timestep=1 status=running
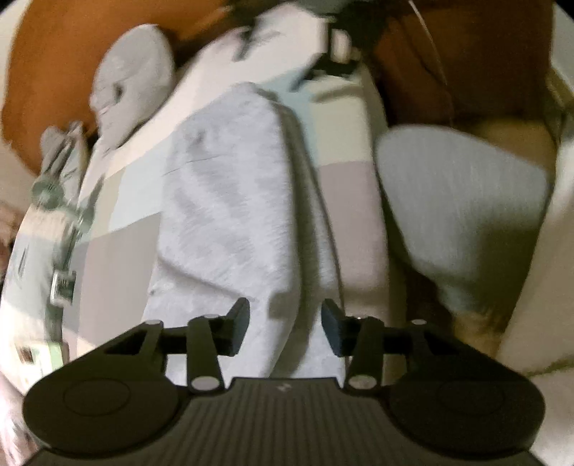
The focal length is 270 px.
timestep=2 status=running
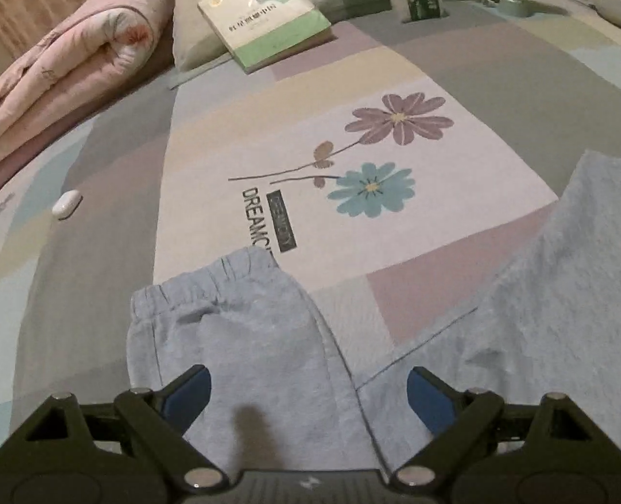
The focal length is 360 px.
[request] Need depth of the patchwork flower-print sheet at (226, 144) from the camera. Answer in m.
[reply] It's about 0.407 m away.
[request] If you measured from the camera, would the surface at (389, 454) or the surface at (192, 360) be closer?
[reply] The surface at (389, 454) sits closer.
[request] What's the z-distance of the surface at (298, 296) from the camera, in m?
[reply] About 0.250 m from the camera.
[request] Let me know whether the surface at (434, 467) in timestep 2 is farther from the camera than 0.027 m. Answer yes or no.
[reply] yes
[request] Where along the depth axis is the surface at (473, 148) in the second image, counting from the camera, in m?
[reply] Roughly 0.294 m from the viewpoint.
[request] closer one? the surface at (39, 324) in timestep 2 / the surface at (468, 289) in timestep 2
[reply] the surface at (468, 289) in timestep 2
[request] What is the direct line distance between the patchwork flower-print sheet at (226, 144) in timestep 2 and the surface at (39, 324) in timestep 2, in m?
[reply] It comes to 0.312 m.
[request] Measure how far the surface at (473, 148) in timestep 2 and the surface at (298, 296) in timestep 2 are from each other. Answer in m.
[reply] About 0.206 m.
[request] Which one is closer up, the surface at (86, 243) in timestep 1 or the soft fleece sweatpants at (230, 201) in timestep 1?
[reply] That's the soft fleece sweatpants at (230, 201) in timestep 1.
